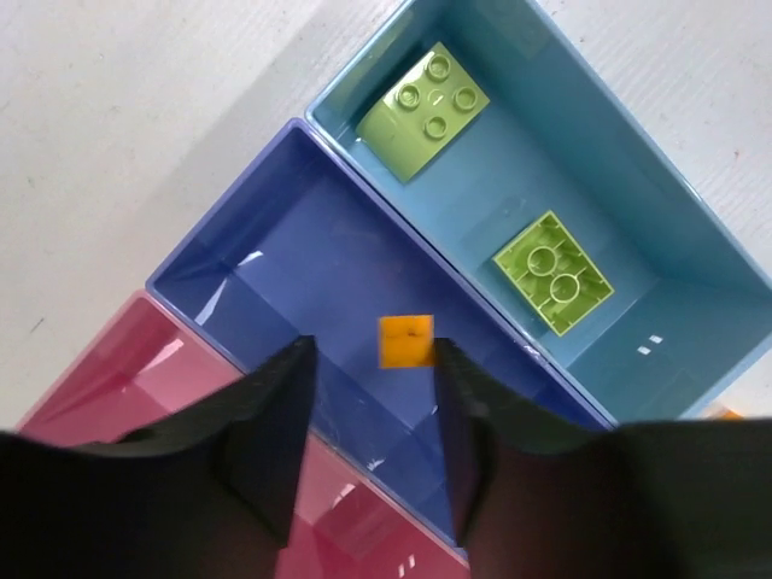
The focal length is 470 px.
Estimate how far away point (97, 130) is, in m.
0.210
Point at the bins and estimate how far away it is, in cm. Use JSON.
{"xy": [259, 230], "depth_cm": 21.2}
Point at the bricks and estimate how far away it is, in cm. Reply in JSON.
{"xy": [425, 109], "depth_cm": 19.0}
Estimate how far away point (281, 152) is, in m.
0.155
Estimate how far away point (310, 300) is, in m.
0.224
